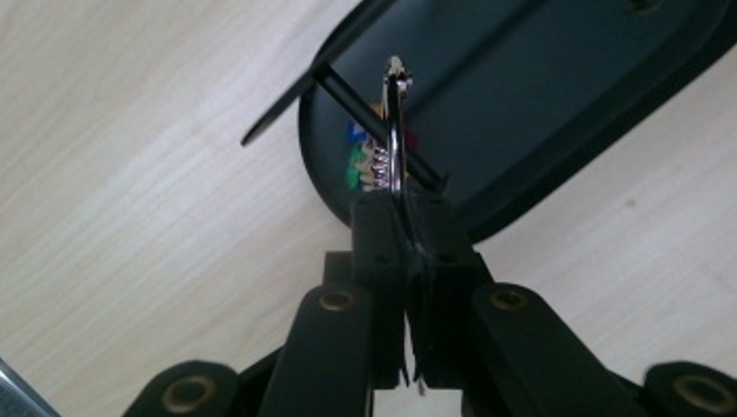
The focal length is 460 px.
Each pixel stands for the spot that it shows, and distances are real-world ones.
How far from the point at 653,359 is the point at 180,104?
36.1 cm

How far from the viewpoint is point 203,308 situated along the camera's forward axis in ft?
1.02

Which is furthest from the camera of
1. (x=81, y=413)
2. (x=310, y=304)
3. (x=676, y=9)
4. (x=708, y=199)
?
(x=81, y=413)

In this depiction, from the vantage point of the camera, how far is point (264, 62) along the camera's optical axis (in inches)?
11.01

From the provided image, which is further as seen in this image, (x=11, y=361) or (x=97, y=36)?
(x=11, y=361)

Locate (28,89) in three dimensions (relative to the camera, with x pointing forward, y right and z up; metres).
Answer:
(0.281, -0.217, 0.076)

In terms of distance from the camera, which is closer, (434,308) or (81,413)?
(434,308)

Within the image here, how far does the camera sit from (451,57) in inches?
10.96

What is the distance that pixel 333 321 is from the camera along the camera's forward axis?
0.07 m

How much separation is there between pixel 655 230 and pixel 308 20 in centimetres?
26.1

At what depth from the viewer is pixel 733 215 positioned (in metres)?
0.30

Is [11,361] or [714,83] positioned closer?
[714,83]

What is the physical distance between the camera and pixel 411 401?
32.7 centimetres

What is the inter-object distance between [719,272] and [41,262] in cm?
45.6

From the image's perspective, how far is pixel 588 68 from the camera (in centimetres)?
28.1

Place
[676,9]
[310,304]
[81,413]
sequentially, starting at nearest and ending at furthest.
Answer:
[310,304], [676,9], [81,413]

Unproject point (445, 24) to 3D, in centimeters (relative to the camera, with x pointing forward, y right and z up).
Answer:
(27.4, 4.6, 11.1)

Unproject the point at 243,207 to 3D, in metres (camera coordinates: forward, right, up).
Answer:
(0.297, -0.082, 0.001)

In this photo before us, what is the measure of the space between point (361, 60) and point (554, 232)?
0.549 ft

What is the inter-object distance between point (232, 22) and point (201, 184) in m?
0.10

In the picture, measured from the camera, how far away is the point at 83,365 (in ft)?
1.05

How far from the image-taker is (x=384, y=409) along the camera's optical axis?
0.33 meters

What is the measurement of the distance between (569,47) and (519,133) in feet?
0.19
